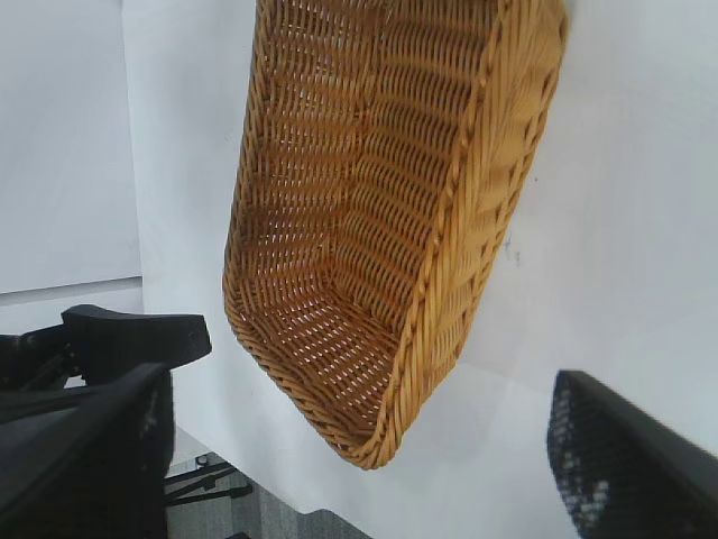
The spot at 407,270 — depth?
About 376 millimeters.
The spot at 439,429 is how far from the camera?
About 375 millimeters.
How far off is the spot at 678,348 from the spot at 380,314?
About 192 millimeters.
Calculate the distance from the spot at 407,270 to the spot at 439,429.
About 106 millimeters.
